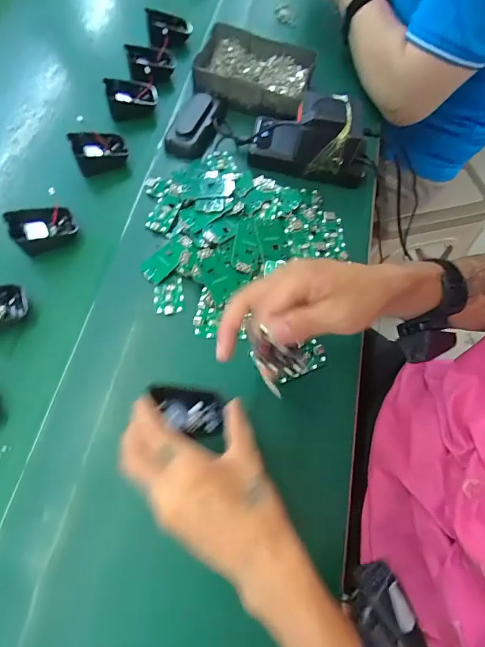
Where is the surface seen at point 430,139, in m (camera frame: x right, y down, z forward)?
(0.309, -0.302, 0.597)

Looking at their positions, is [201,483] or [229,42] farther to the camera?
[229,42]

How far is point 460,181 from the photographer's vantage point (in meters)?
0.780

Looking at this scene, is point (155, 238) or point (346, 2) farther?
point (346, 2)

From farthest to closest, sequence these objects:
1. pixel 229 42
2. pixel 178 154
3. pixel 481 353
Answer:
pixel 229 42, pixel 178 154, pixel 481 353

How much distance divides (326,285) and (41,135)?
0.462m

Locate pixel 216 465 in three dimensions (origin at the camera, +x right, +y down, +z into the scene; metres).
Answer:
(-0.019, 0.100, 0.257)

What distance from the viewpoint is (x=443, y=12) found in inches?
17.93

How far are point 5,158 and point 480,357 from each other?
2.068 ft

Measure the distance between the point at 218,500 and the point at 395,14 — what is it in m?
0.678

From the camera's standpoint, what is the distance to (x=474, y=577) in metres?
0.341

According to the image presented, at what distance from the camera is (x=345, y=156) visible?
0.455 m

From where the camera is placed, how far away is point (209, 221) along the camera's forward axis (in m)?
0.421

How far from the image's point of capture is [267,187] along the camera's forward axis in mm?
448

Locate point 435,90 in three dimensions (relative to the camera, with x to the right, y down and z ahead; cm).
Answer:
(27.1, -32.8, 51.2)

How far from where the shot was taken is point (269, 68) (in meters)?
0.546

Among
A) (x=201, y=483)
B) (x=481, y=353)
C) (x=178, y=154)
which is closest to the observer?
(x=201, y=483)

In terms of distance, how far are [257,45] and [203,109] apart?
14.0 centimetres

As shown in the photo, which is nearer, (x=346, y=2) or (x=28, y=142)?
(x=28, y=142)

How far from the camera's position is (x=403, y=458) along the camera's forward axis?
1.363 ft

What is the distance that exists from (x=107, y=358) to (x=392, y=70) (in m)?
0.551

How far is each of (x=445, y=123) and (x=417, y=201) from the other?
184 millimetres

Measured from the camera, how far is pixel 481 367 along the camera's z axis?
40.1cm
